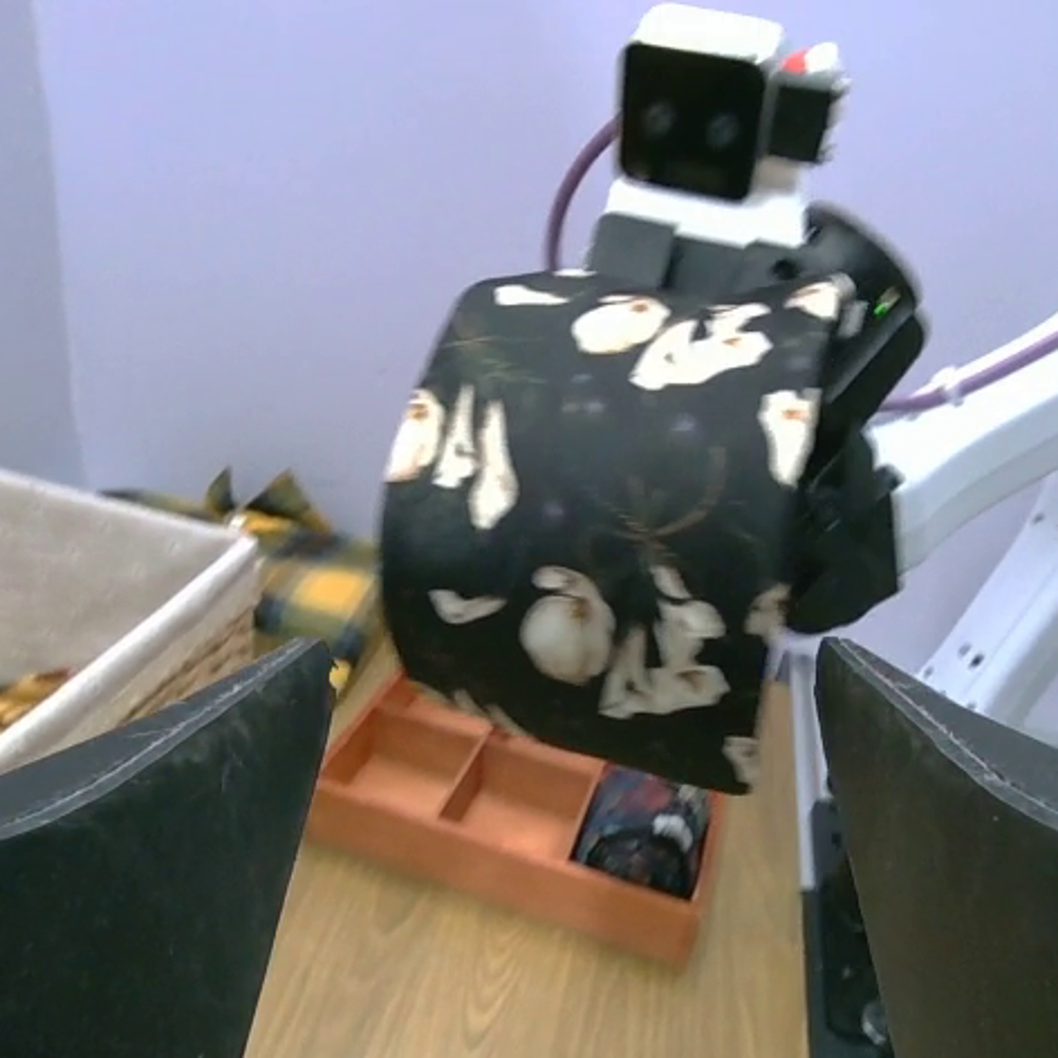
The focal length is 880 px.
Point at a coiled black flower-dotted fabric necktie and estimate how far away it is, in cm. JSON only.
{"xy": [601, 449], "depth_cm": 13.4}
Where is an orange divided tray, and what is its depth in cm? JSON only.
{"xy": [492, 790], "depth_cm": 62.7}
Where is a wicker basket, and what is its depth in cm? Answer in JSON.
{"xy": [12, 577], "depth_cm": 57.6}
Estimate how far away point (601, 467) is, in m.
0.133
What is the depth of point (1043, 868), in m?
0.072
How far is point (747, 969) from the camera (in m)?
0.541
